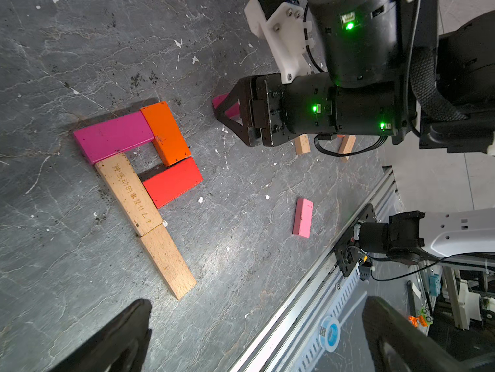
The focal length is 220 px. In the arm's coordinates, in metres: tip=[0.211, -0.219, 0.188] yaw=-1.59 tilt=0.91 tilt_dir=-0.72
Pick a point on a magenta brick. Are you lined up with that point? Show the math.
Magenta brick: pixel (113, 136)
Spot straight below the gripper: (148, 265)
Offset right in the picture ≈ -0.044 m
Offset up in the picture ≈ 0.114 m
Picture right, in the arm's axes = (cos(yaw), sin(yaw)) = (cos(-1.59), sin(-1.59)) = (-0.019, -1.000)
Picture up, in the arm's axes = (-sin(yaw), cos(yaw)) = (1.000, -0.019)
Move = offset right × picture right + offset up × picture up = -0.044 × (-0.019, -1.000) + 0.114 × (1.000, -0.019) = (0.115, 0.042) m
New position = tip + move = (0.211, -0.219) + (0.115, 0.042) = (0.326, -0.177) m
Distance to move = √(0.115² + 0.042²) = 0.122 m
Lined up (within 0.02 m)? 0.122 ≥ 0.02, so no
